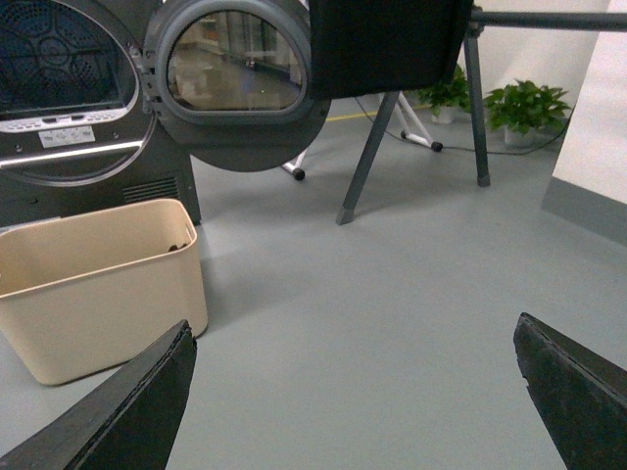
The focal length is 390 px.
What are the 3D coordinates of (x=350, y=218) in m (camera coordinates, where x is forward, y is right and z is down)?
(1.291, 0.119, -0.069)

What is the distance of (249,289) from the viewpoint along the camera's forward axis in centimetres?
100.2

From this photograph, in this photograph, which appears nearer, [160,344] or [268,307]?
[160,344]

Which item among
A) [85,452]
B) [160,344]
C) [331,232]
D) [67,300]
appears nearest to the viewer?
[85,452]

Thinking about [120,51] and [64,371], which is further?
[120,51]

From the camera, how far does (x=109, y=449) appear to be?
0.065m

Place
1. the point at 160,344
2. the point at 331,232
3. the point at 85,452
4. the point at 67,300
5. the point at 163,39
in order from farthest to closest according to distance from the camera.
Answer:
1. the point at 331,232
2. the point at 163,39
3. the point at 67,300
4. the point at 160,344
5. the point at 85,452

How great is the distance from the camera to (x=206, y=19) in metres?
0.888

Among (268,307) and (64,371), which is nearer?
(64,371)

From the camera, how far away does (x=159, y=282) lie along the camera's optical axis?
2.360 feet

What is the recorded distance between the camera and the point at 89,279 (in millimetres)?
665

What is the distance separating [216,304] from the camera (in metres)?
0.955

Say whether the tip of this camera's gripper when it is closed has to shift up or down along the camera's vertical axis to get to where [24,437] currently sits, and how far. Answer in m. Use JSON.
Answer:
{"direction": "down", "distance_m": 0.309}

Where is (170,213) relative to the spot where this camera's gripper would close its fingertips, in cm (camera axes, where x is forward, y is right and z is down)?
(83.5, -35.2, -8.5)

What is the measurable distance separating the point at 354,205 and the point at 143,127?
0.652 metres

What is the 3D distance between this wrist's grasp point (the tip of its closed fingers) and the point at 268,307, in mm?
858

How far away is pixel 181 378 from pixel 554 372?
0.083 meters

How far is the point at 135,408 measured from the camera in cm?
7.2

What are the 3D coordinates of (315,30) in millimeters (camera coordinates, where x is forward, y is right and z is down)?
(878, 4, -474)

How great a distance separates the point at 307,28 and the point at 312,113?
0.204 m

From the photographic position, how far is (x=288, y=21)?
34.73 inches

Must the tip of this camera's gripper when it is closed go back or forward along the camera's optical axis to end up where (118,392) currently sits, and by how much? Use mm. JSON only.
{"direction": "back", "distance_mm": 28}

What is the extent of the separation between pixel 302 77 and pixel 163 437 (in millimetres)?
967

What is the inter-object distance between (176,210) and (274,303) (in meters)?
0.323

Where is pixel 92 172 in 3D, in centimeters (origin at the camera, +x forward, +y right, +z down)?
(100.4, -57.4, -17.4)

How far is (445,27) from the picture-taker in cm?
104.8

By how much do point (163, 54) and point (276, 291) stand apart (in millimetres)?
619
